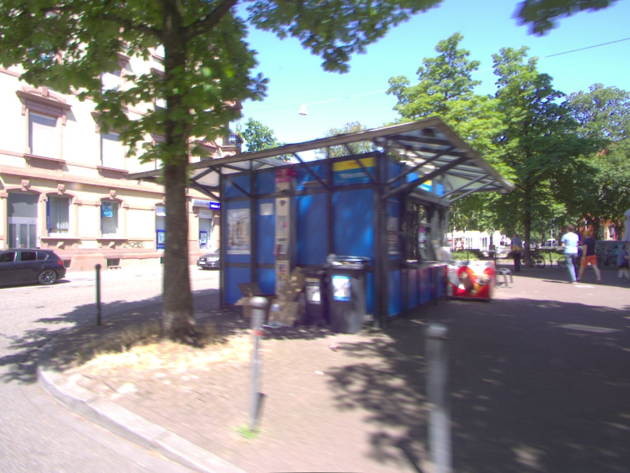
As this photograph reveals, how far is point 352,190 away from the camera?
6.32 meters

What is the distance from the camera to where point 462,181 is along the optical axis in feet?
31.3

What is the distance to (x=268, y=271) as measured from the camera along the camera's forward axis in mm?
7333

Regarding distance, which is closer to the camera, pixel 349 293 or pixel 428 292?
pixel 349 293

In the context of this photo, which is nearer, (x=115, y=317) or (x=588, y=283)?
(x=115, y=317)

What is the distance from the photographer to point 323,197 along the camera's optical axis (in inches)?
263

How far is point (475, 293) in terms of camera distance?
871 centimetres

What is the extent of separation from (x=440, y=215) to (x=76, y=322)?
26.2 ft

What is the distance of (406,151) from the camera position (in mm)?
7508

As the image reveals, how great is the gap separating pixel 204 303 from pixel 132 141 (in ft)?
16.1

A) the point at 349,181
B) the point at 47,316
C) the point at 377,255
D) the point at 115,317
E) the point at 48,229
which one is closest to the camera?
the point at 377,255

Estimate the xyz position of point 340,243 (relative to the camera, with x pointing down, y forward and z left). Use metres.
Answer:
(0.12, 6.46, -0.43)

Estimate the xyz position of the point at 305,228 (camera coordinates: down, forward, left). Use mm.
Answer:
(-132, 6876, 167)

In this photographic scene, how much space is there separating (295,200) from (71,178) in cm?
1810

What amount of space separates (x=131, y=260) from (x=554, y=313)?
21.6m

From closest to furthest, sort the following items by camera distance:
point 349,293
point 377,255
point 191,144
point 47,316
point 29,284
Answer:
point 191,144 → point 349,293 → point 377,255 → point 47,316 → point 29,284

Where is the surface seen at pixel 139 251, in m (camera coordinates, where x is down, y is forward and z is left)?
(0.88, 23.17, 10.50)

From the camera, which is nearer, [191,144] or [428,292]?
[191,144]

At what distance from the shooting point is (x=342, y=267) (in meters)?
5.57

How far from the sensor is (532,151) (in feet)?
65.7

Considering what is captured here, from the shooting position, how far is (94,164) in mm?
21114

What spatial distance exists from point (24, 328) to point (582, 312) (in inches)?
415

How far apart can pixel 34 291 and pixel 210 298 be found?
663 centimetres
